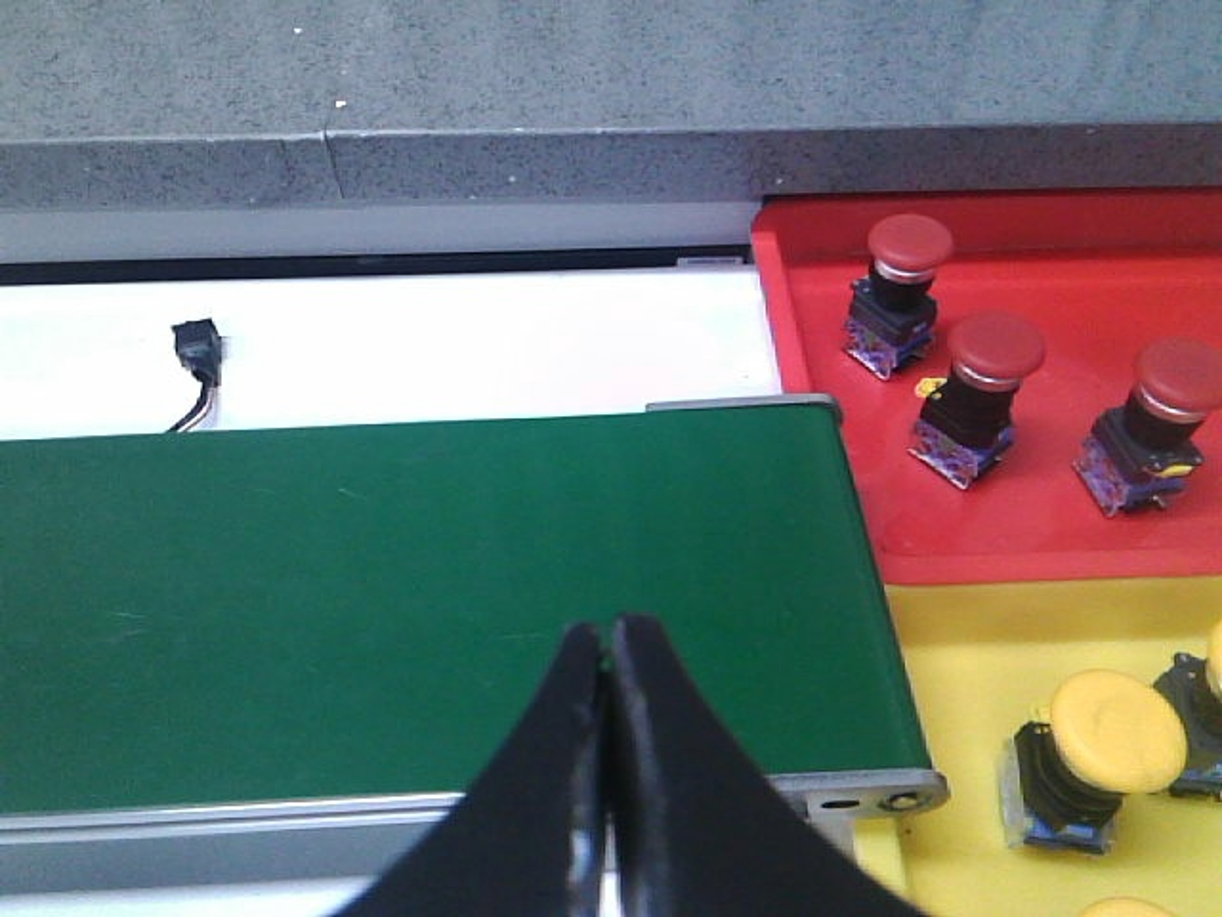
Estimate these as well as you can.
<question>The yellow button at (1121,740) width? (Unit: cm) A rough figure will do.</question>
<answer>About 4 centimetres.</answer>
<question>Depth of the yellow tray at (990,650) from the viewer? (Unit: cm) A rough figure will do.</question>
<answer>About 38 centimetres.</answer>
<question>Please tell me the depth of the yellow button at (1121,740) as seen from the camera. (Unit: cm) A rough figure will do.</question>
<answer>About 28 centimetres.</answer>
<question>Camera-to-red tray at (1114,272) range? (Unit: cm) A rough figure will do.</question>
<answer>About 52 centimetres.</answer>
